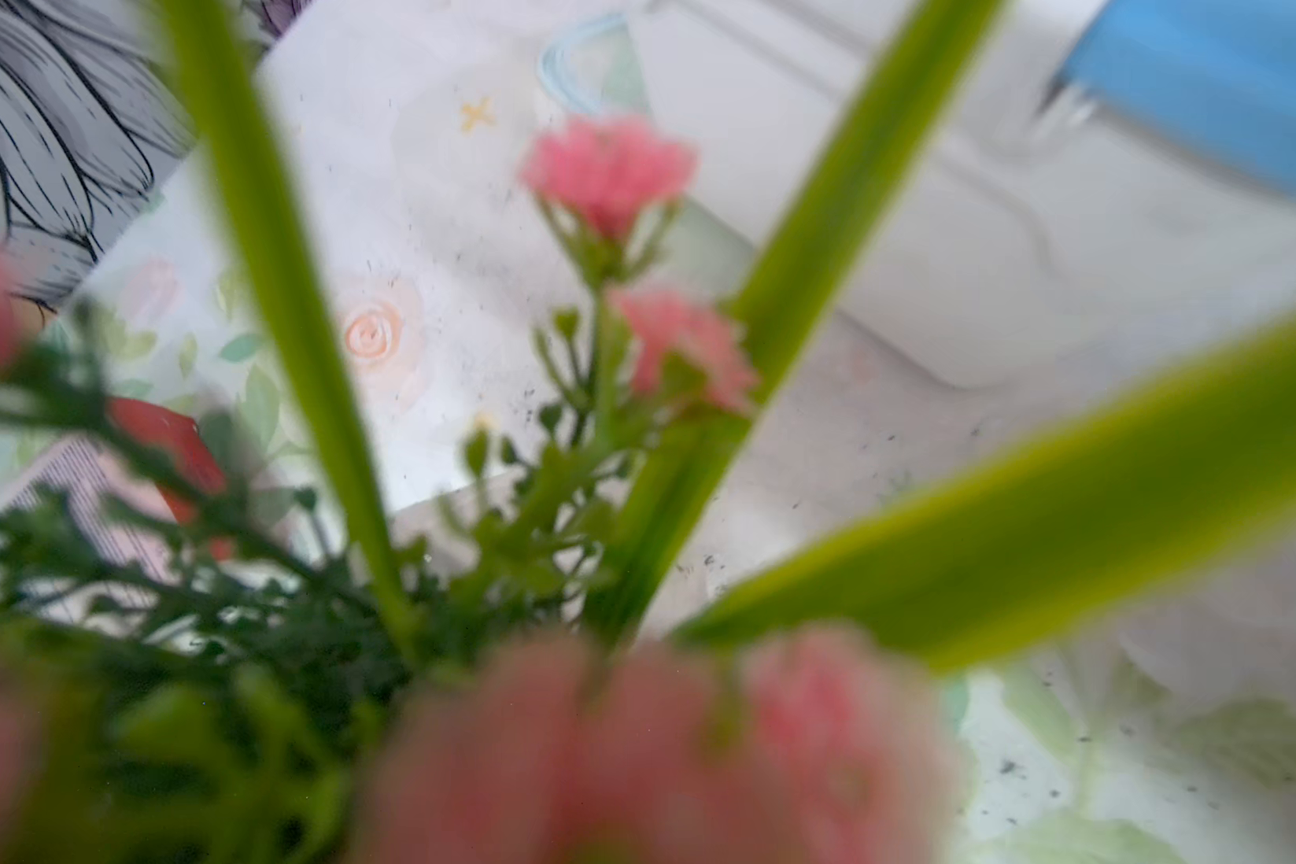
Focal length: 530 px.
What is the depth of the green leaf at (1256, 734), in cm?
19.2
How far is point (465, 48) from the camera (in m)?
0.308
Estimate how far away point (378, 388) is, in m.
0.271
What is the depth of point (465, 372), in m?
0.266
